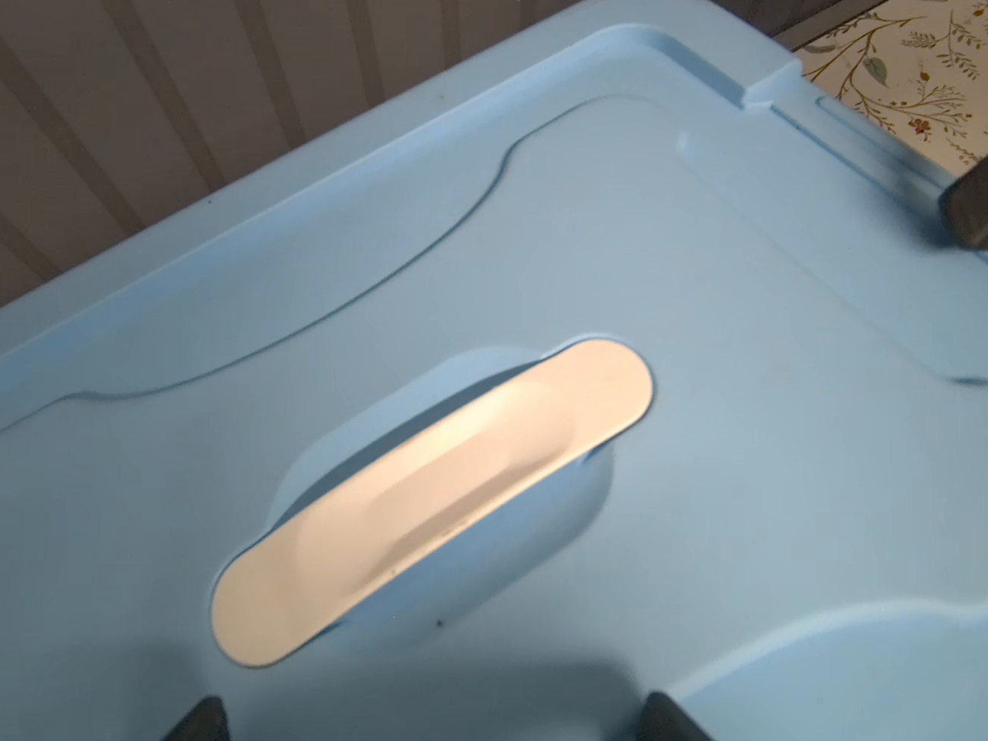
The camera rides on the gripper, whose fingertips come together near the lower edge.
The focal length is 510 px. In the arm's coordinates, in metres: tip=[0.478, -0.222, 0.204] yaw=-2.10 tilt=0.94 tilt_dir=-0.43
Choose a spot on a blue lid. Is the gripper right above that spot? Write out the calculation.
Blue lid: at (849, 552)
Going straight down, the gripper lands at: (430, 726)
Error right in the image ≈ 0.085 m
Error up in the image ≈ 0.029 m
Image right, in the arm's axes = (cos(yaw), sin(yaw)) = (cos(-2.10), sin(-2.10)) = (-0.505, -0.863)
Image up, in the arm's axes = (-sin(yaw), cos(yaw)) = (0.863, -0.505)
Move = error right × image right + error up × image up = 0.085 × (-0.505, -0.863) + 0.029 × (0.863, -0.505) = (-0.018, -0.088) m
New position = tip + move = (0.478, -0.222) + (-0.018, -0.088) = (0.460, -0.310) m
Length of the move = √((-0.018)² + (-0.088)²) = 0.090 m
Lined up (within 0.02 m)? 0.090 ≥ 0.02, so no
